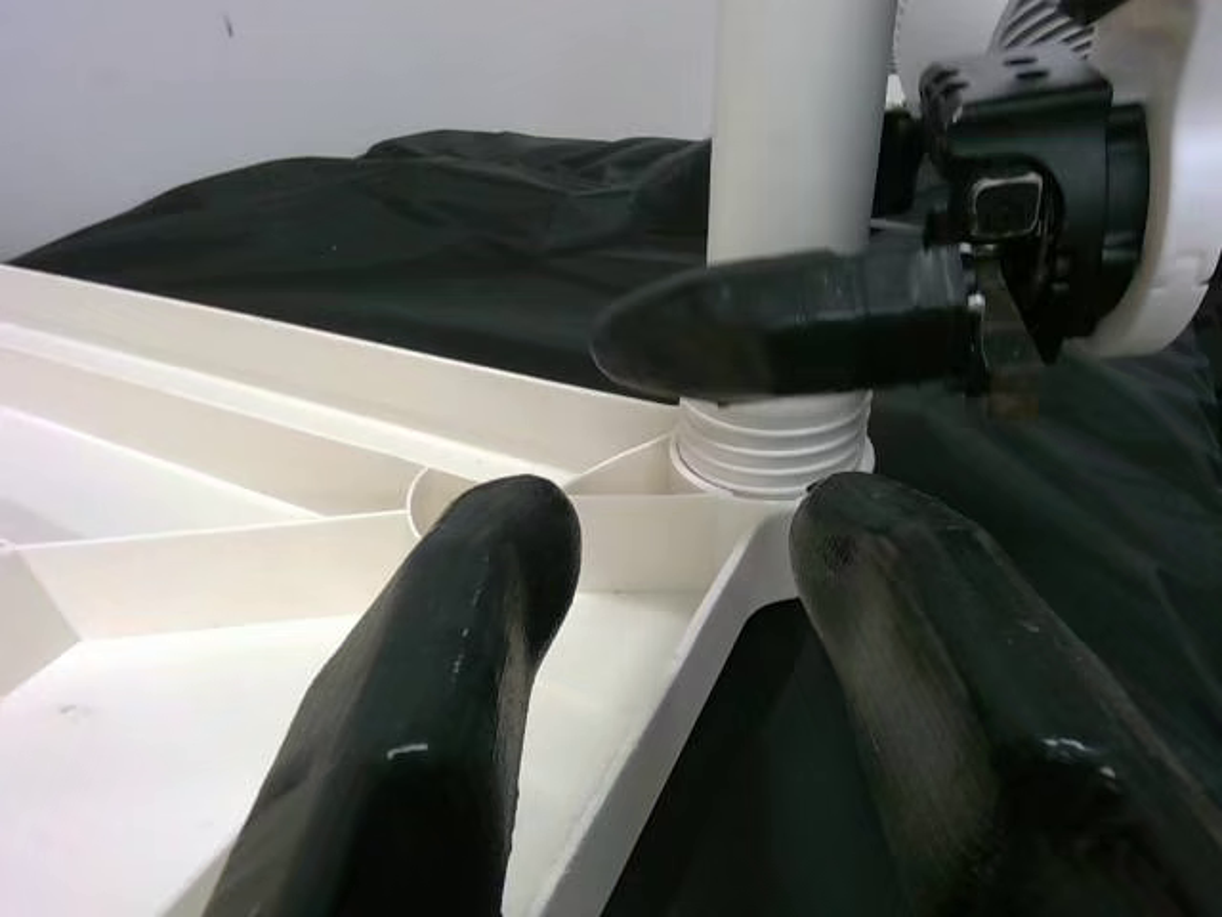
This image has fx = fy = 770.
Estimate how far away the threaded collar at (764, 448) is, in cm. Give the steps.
Real size ≈ 5.2 cm
Opposite edges: (671, 452), (869, 445)
Size in pixels = √((869 - 671)² + (452 - 445)²) = 198 px
Distance = focal length · real size / size in pixels = 770 · 5.2 / 198 = 20.2 cm
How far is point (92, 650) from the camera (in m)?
0.20
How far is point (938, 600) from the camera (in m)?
0.07
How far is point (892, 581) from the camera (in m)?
0.07
